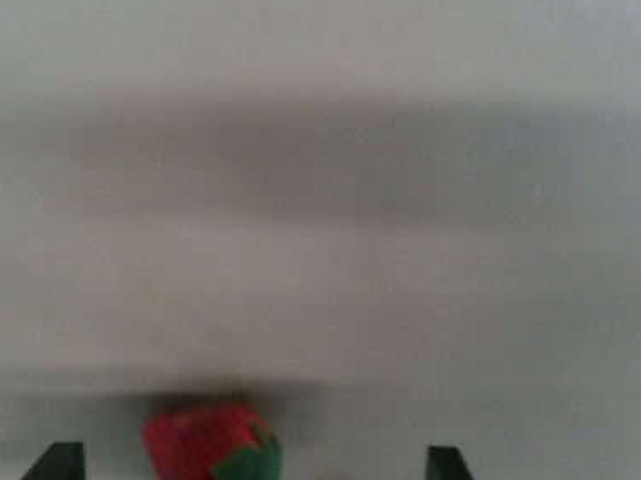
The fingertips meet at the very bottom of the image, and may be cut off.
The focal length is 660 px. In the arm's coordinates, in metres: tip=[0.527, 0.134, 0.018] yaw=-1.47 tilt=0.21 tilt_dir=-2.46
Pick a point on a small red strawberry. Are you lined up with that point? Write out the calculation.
Small red strawberry: at (216, 453)
Where the gripper would land: (259, 449)
Gap right in the image: about -0.011 m
Gap up in the image: about 0.000 m
Image right, in the arm's axes = (cos(yaw), sin(yaw)) = (cos(-1.47), sin(-1.47)) = (0.101, -0.995)
Image up, in the arm's axes = (-sin(yaw), cos(yaw)) = (0.995, 0.101)
Move = gap right * image right + gap up * image up = -0.011 * (0.101, -0.995) + 0.000 * (0.995, 0.101) = (-0.001, 0.011) m
New position = tip + move = (0.527, 0.134) + (-0.001, 0.011) = (0.526, 0.145) m
Length of the move = sqrt((-0.001)^2 + 0.011^2) = 0.011 m
Lined up (within 0.02 m)? 0.011 < 0.02, so yes
